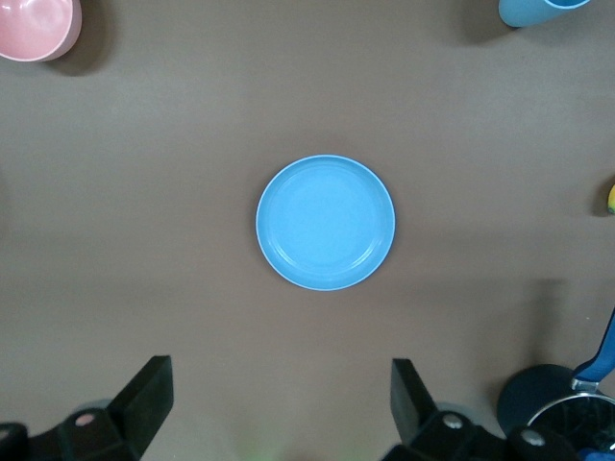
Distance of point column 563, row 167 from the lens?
53.3 centimetres, roughly.
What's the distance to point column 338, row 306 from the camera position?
Estimated at 58.3 centimetres.
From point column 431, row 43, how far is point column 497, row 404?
My estimate is 57.5 centimetres.
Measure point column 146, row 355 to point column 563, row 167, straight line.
About 70.4 centimetres.
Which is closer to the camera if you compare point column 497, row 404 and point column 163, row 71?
Point column 163, row 71 is the nearer one.
